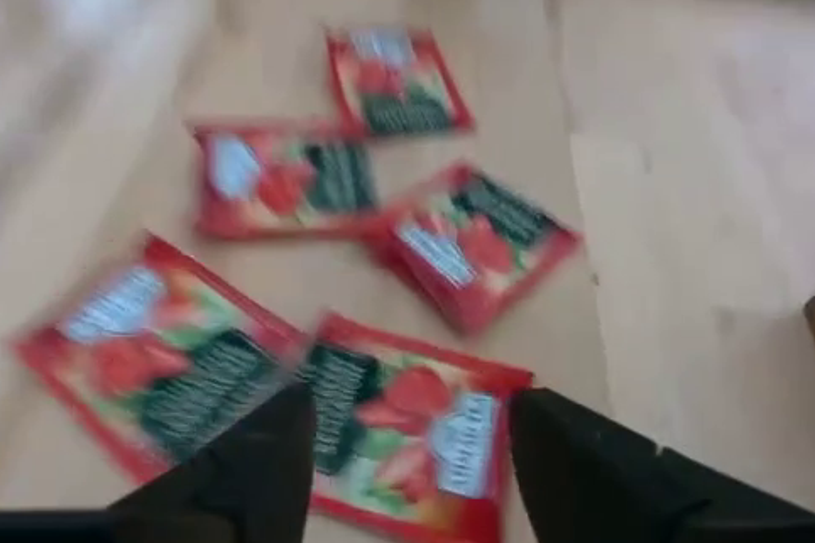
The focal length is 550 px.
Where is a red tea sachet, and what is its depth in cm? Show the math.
Location: (411, 398)
Edges: (382, 532), (436, 347)
Size in the image = sqrt((436 - 382)^2 + (532 - 347)^2) = 193 px
Actual size: about 6.2 cm
Depth = focal length * actual size / size in the image = 550 * 6.2 / 193 = 17.7 cm
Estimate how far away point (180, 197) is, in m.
0.228
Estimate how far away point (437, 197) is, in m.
0.232
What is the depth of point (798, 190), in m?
0.257
